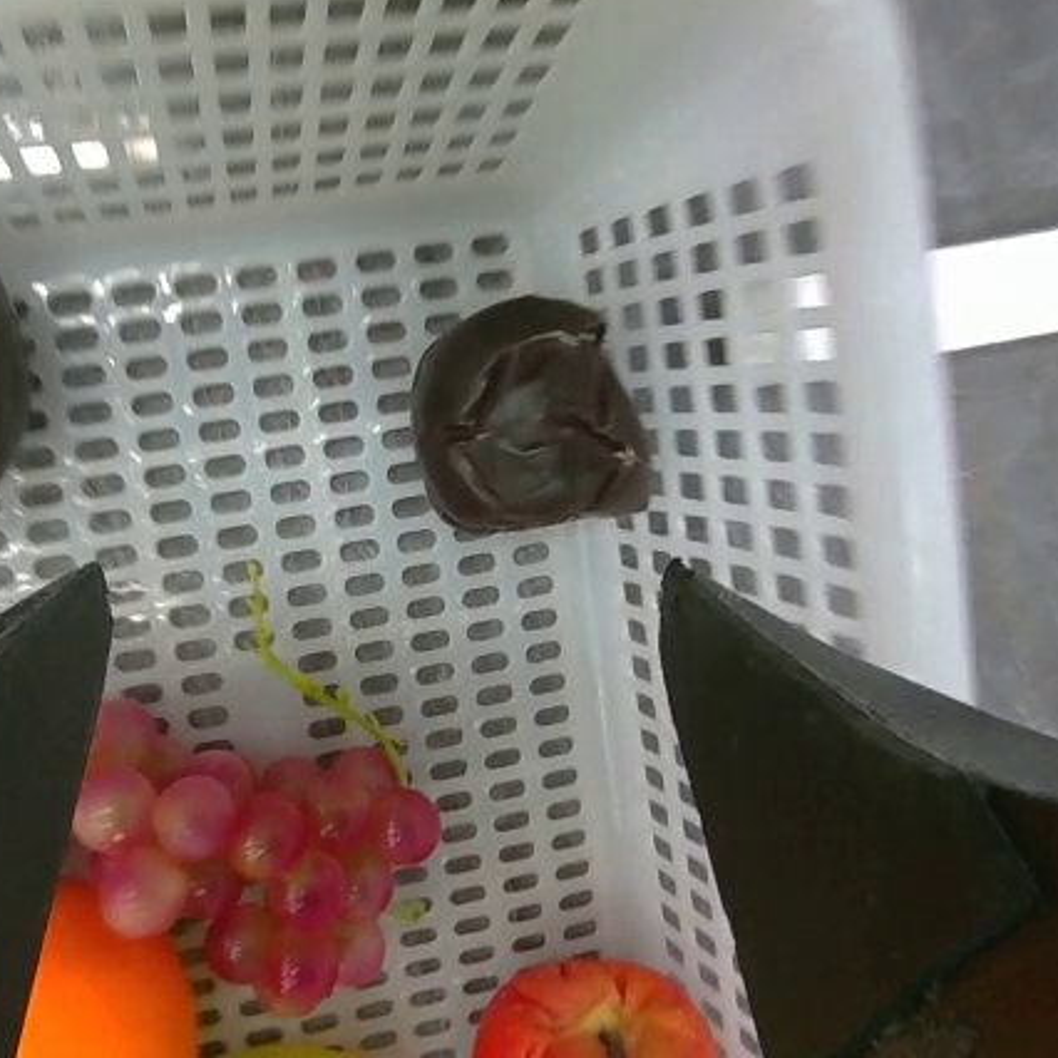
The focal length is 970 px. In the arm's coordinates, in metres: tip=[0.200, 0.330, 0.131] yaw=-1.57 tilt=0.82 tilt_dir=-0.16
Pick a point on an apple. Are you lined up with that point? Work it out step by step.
Apple: at (579, 1007)
Spot straight below the gripper: (313, 518)
Offset right in the picture ~ 0.064 m
Offset up in the picture ~ -0.125 m
Picture right, in the arm's axes = (cos(yaw), sin(yaw)) = (cos(-1.57), sin(-1.57)) = (0.001, -1.000)
Picture up, in the arm's axes = (-sin(yaw), cos(yaw)) = (1.000, 0.001)
Move = offset right * picture right + offset up * picture up = 0.064 * (0.001, -1.000) + (-0.125) * (1.000, 0.001) = (-0.125, -0.064) m
New position = tip + move = (0.200, 0.330) + (-0.125, -0.064) = (0.075, 0.266) m
Distance to move = sqrt((-0.125)**2 + (-0.064)**2) = 0.140 m
Lined up (within 0.02 m)? 0.140 >= 0.02, so no
